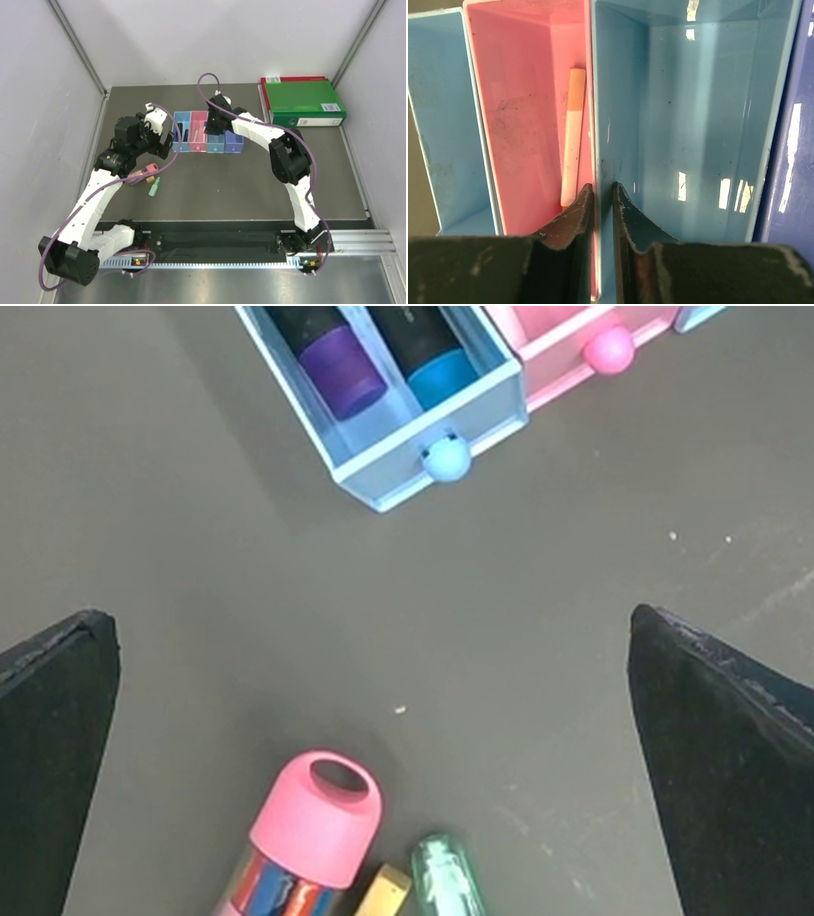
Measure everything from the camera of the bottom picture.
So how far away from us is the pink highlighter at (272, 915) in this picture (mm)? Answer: Maybe 329 mm.
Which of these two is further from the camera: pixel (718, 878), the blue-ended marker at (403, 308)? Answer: It would be the blue-ended marker at (403, 308).
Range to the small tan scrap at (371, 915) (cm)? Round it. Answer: Around 34 cm.
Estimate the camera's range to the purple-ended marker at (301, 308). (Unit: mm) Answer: Roughly 365 mm from the viewpoint.
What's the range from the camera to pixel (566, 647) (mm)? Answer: Roughly 361 mm from the viewpoint.
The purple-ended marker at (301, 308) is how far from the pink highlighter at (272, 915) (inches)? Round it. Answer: approx 9 in
